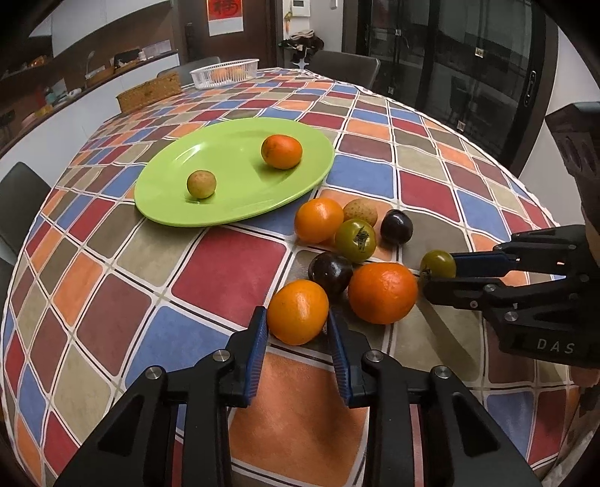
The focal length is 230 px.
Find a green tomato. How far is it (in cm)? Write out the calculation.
Position in the image: (355, 235)
Edges: (339, 228), (373, 252)
Size in pixels = sqrt((373 - 339)**2 + (252 - 228)**2) = 42 px
Physical size ~ 2.8 cm
Depth = focal length * physical size / size in pixels = 230 * 2.8 / 42 = 15.3 cm
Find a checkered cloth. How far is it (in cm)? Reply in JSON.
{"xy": [113, 293], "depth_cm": 14.2}
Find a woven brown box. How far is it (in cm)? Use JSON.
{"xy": [150, 92], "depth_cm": 56.1}
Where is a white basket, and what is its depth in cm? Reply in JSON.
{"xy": [232, 71], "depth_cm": 56.0}
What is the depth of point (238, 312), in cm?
13.8
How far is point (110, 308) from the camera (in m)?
0.134
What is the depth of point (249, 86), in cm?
54.7
